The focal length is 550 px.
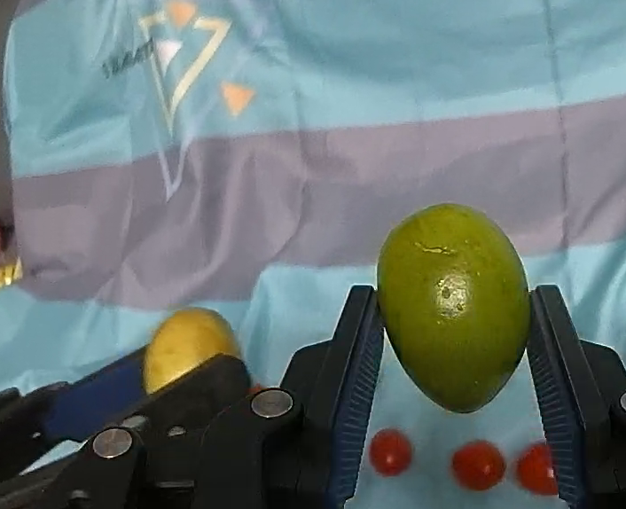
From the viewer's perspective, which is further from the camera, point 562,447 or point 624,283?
point 624,283

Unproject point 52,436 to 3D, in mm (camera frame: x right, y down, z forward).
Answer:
(-88, 61, 158)

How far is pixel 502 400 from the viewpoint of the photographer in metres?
0.310

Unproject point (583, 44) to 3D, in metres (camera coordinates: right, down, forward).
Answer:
(0.226, -0.176, 0.396)

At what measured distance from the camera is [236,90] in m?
0.525

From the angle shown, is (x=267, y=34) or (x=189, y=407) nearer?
(x=189, y=407)

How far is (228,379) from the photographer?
16.9 centimetres

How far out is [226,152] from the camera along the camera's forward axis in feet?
1.742

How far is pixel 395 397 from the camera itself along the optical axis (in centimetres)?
34.8

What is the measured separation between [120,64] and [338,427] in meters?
0.583

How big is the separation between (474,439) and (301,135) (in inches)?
13.03

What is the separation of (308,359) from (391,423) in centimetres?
25.5

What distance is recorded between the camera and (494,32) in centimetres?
41.6

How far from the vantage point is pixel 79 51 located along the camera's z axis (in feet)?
1.911

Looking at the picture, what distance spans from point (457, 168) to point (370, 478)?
0.873ft

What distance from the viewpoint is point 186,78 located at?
51.3 cm

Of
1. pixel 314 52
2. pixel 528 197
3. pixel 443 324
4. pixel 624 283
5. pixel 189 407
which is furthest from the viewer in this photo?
pixel 314 52

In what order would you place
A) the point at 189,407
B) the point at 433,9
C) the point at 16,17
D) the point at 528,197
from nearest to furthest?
the point at 189,407, the point at 528,197, the point at 433,9, the point at 16,17

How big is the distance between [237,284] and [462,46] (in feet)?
0.963

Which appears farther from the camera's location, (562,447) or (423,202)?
(423,202)

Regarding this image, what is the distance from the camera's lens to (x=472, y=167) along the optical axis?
0.442 meters

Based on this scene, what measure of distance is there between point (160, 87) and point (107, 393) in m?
0.429

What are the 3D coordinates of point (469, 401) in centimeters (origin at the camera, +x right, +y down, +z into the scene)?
(3.2, 3.2, 11.0)
